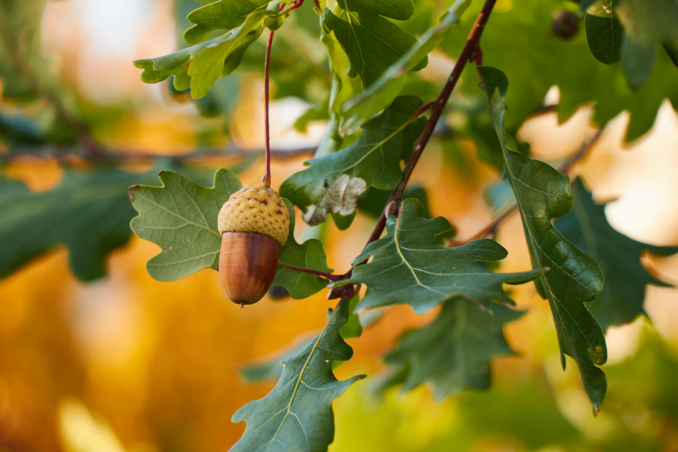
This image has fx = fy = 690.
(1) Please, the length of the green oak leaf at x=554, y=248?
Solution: About 8.2 centimetres.
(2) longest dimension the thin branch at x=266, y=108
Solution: About 4.4 centimetres.
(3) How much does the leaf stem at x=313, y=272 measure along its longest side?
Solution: About 1.7 centimetres.
